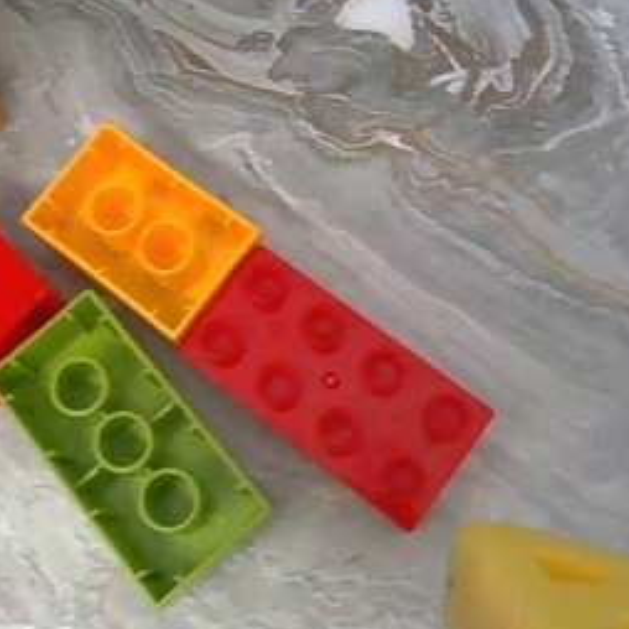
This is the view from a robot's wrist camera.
Pushing a blind up over this picture from the bottom, which disappears first: the lime green brick at (157, 484) or the orange lego at (125, 216)? The lime green brick.
Were the photo reflected across its horizontal midline, where would the orange lego at (125, 216) end up, left or right? Left.
When the lime green brick at (157, 484) is dragged toward the photo's centre, which side of it leads, left or right? Right.
Reading the photo as a north-up map, which of the orange lego at (125, 216) or the lime green brick at (157, 484) would you reach first when walking in from its southern edge? The lime green brick.
